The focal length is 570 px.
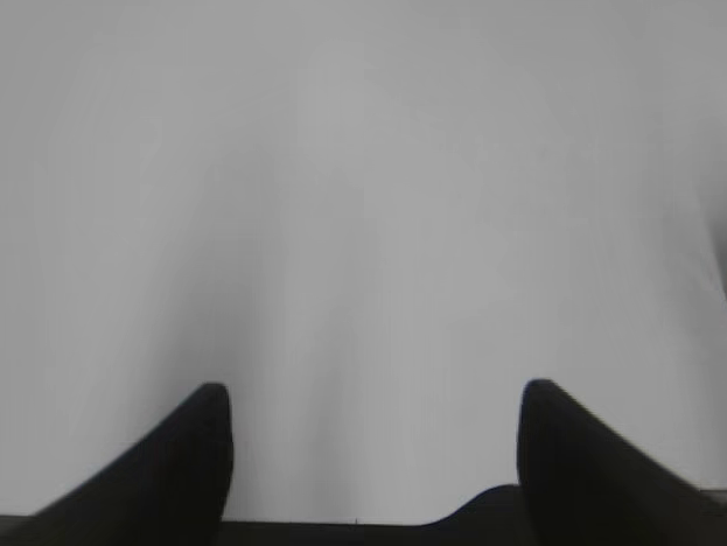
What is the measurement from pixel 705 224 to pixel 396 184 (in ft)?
0.723

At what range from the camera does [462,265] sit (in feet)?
1.233

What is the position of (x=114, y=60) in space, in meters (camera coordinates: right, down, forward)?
(-0.182, -0.156, 0.419)

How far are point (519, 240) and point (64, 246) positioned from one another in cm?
29.1

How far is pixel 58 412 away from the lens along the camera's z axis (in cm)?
31.4

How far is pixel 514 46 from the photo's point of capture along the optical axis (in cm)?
46.5

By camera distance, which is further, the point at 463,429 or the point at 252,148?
the point at 252,148

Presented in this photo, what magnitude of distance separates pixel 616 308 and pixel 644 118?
16.9cm

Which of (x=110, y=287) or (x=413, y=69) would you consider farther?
(x=413, y=69)

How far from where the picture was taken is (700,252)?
39.7 centimetres

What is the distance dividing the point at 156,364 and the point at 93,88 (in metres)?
0.212

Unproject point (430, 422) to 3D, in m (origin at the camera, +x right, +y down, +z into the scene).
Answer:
(0.038, 0.085, 0.331)

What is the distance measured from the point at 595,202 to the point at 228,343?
0.269m

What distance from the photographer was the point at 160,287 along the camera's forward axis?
34.9 centimetres

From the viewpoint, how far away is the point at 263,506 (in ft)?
1.002

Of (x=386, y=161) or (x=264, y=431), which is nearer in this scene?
(x=264, y=431)

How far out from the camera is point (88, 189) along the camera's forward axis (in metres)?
0.373

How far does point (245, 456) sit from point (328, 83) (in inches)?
10.66

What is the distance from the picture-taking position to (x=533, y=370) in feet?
1.148

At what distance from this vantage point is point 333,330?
34.8cm

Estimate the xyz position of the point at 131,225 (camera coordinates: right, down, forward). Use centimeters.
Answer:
(-14.7, -3.0, 36.5)
